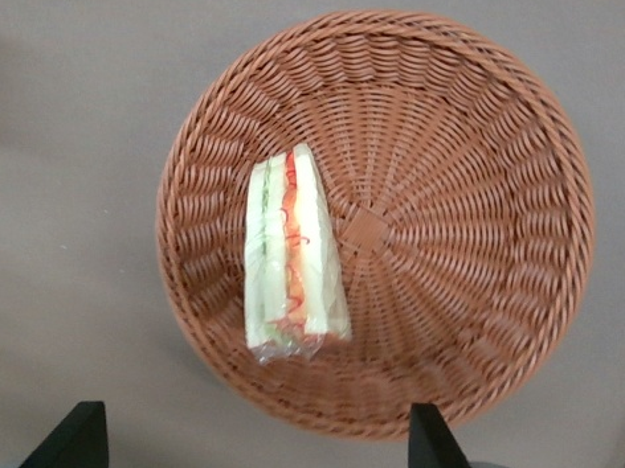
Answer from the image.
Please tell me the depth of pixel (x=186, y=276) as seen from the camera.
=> ~37 cm.
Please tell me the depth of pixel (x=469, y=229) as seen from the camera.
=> ~38 cm.
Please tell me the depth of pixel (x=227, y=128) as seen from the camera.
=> ~37 cm.
